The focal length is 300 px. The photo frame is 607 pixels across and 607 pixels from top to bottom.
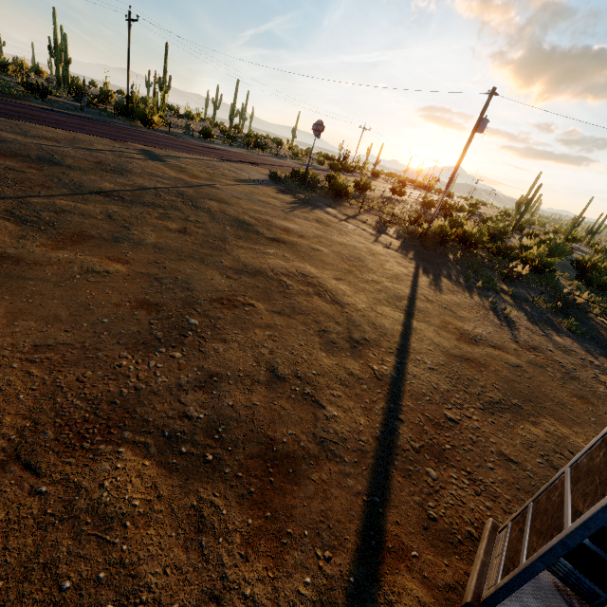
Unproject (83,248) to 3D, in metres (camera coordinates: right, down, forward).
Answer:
(-5.00, -1.26, 6.91)

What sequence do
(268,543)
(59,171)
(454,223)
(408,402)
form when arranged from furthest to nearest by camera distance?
(454,223), (59,171), (408,402), (268,543)

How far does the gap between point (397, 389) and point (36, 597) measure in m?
5.04

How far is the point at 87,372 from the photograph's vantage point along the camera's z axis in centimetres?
407

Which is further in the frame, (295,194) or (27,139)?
(295,194)

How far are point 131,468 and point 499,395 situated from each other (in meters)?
6.80

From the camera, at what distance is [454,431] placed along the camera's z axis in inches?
201

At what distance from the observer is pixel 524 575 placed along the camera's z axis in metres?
2.58

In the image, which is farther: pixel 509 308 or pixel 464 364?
pixel 509 308

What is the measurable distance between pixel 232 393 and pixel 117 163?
13.9m

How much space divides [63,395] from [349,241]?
1199cm

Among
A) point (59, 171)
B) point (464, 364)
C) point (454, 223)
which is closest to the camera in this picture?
point (464, 364)

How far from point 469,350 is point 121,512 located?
783cm

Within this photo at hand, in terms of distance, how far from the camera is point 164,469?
3305 millimetres

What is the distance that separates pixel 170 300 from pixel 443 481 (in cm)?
553

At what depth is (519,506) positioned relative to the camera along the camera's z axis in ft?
13.6

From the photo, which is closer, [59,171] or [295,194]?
[59,171]

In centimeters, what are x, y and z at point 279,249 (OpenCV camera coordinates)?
(-82, -181, 1024)

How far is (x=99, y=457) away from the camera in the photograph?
320 cm

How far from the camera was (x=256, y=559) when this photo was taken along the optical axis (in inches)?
111

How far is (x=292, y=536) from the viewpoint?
307 cm

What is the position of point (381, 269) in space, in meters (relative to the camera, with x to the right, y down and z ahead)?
(2.98, -1.28, 11.56)

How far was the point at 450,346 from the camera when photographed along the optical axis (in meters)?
7.73
